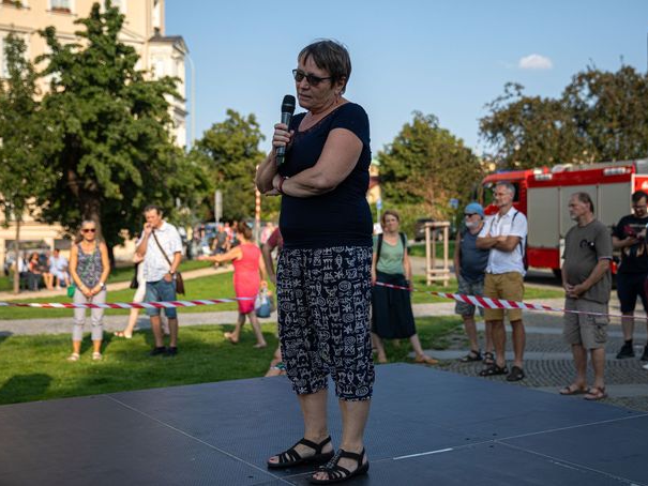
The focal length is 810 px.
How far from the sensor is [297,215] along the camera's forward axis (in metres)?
3.89

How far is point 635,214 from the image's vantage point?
1014cm

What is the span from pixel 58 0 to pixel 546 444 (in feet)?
146

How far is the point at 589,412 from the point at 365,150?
2.60 metres

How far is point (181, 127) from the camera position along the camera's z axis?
59034 millimetres

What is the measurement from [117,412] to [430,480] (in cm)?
234

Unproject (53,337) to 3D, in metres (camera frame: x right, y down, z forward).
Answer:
(-4.16, 1.46, 12.49)

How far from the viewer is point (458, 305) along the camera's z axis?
9.78 metres

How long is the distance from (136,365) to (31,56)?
38.3 meters

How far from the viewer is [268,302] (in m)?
11.2

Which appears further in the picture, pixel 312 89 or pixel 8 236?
pixel 8 236

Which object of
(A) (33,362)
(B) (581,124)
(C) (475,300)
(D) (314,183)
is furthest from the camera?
(B) (581,124)

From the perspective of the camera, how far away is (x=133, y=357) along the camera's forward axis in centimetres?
1051

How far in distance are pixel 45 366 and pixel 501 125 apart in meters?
27.3

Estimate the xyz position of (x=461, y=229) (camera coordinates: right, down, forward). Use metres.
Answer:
(1.68, -0.16, 9.95)

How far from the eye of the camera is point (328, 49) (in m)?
3.78

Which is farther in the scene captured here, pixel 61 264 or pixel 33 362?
pixel 61 264

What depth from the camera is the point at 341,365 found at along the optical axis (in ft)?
12.8

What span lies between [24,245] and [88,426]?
31581 mm

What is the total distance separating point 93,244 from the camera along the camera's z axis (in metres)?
10.1

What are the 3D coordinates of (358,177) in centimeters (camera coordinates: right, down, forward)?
(16, -31, 388)

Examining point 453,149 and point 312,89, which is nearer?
point 312,89

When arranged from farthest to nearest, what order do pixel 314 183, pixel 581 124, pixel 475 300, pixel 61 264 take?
pixel 581 124
pixel 61 264
pixel 475 300
pixel 314 183
